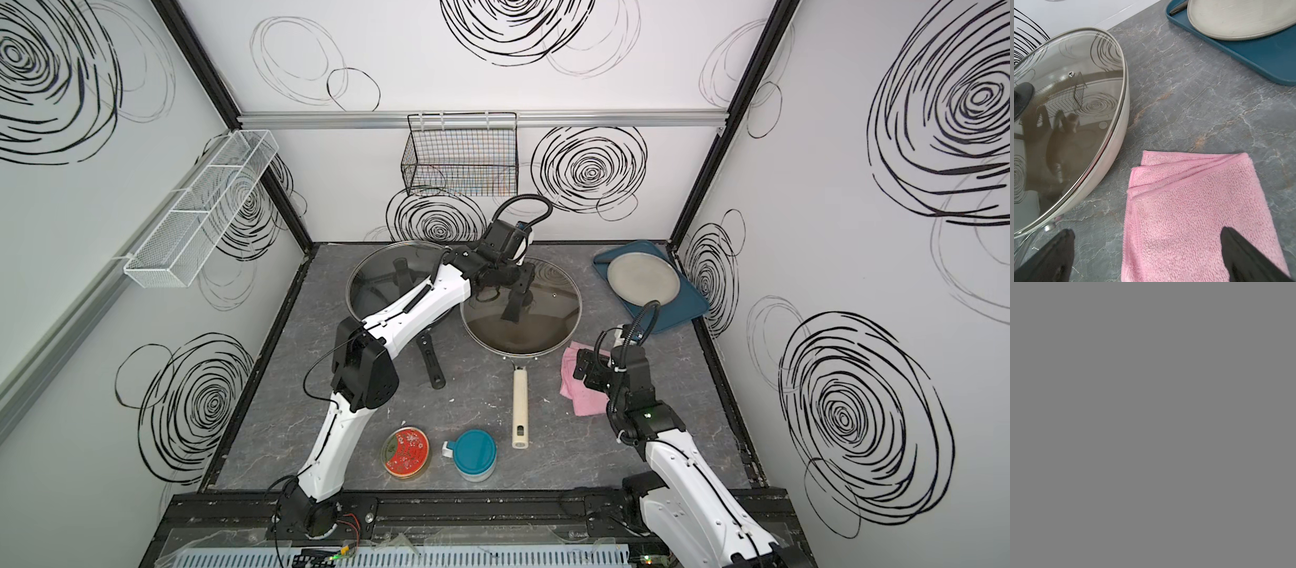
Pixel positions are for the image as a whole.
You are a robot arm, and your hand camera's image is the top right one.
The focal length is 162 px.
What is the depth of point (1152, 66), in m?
0.313
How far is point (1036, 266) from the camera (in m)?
0.064
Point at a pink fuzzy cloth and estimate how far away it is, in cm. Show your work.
Position in the image: (1184, 212)
Endpoints: (1124, 219), (1272, 219)
Apparent size = 1272 - 1124 = 148 px
Actual size ≈ 16.0 cm
Distance from the camera = focal length * actual size / apparent size = 162 * 16.0 / 148 = 17.5 cm
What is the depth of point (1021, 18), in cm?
43.0
